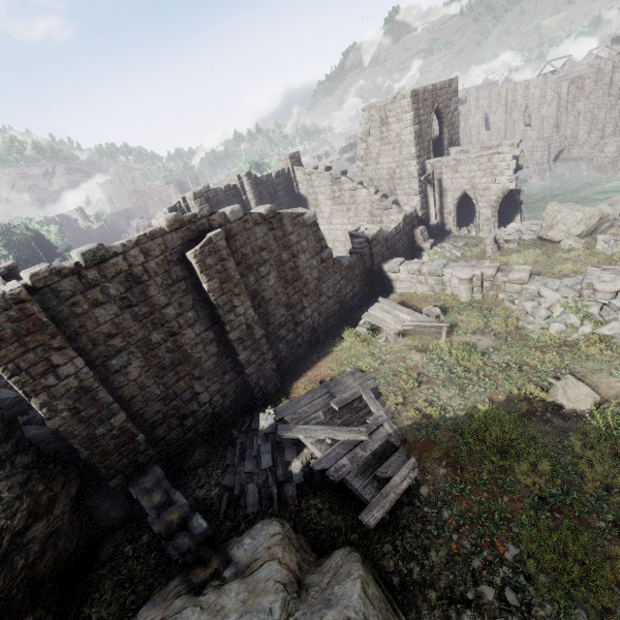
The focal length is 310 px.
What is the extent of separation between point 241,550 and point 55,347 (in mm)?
6311

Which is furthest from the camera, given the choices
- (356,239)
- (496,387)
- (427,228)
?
(427,228)

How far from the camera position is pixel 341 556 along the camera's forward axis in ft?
20.9

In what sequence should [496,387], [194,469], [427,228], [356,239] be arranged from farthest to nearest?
[427,228]
[356,239]
[194,469]
[496,387]

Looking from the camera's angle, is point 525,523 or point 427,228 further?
point 427,228

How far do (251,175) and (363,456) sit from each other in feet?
63.0

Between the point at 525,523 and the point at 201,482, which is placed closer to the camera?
the point at 525,523

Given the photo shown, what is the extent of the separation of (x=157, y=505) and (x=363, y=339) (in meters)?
9.56

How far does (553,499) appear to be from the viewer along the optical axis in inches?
263

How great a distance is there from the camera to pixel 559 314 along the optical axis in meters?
11.1

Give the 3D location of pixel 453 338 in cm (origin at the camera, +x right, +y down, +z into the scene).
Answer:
(572, 114, 1233)

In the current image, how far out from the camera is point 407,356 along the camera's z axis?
12.3 m

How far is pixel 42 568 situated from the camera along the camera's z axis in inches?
290

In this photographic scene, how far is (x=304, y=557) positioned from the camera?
6.58m

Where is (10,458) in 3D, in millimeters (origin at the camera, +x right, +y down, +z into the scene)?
(-7428, 3684, 7680)

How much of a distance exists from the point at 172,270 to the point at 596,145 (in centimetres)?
4881

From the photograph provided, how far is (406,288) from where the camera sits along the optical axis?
1673 cm

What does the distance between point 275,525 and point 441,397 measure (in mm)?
6165

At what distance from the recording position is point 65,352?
750 centimetres

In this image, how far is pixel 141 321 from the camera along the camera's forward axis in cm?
896

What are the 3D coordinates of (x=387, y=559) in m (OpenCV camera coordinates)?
(1.68, 5.36, 6.66)

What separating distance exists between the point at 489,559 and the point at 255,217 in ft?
36.8

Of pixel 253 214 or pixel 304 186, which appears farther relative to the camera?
pixel 304 186
